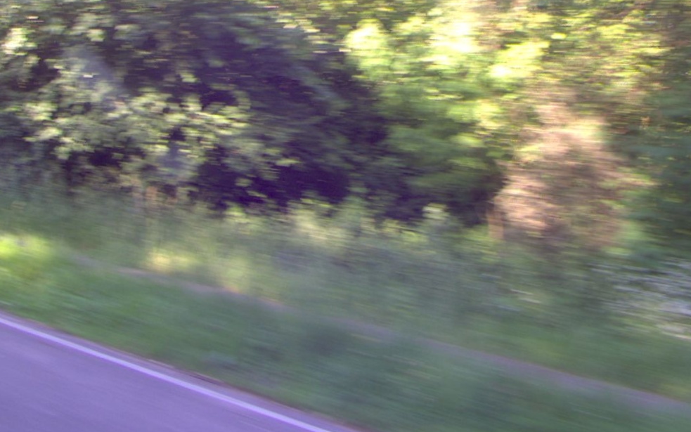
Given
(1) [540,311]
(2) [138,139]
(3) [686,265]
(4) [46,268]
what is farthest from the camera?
(2) [138,139]

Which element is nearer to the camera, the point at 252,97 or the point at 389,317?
the point at 389,317

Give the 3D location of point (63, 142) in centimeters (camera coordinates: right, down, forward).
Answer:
(-549, -137, 1288)

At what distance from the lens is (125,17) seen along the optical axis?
1198 centimetres

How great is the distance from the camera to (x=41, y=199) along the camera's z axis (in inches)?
528

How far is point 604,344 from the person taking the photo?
8.45m

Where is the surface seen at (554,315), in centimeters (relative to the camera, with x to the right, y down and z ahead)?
(249, 114, 891)

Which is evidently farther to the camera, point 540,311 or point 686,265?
point 686,265

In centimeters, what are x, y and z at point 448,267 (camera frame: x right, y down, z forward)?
(131, 63, 933)

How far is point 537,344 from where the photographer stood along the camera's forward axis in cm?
826

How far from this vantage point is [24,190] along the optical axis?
47.6 feet

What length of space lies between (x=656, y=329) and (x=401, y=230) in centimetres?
531

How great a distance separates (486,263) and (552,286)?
1.01m

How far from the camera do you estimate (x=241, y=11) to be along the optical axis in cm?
1149

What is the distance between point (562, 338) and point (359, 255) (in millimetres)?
3034

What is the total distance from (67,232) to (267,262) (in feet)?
11.9

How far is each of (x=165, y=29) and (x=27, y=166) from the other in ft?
17.6

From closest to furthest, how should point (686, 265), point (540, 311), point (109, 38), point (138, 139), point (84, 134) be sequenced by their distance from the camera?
point (540, 311) < point (686, 265) < point (138, 139) < point (109, 38) < point (84, 134)

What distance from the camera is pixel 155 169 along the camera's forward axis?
42.1ft

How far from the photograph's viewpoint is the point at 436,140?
442 inches

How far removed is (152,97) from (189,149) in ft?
5.12

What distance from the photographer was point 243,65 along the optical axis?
488 inches

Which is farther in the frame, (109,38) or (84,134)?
(84,134)
